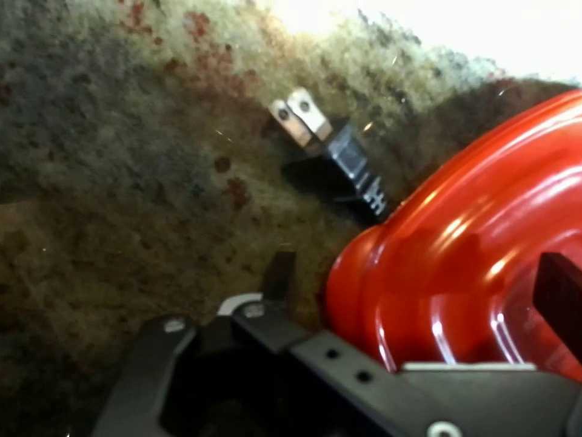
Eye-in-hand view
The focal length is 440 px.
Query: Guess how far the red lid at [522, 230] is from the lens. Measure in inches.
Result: 6.2 in
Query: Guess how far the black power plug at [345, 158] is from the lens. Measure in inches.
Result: 5.4 in
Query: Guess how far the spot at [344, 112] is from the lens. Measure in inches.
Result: 6.3 in
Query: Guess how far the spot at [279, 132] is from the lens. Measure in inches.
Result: 6.2 in
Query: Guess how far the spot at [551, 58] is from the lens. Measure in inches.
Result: 6.5 in
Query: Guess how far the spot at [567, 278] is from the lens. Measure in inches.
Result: 5.2 in
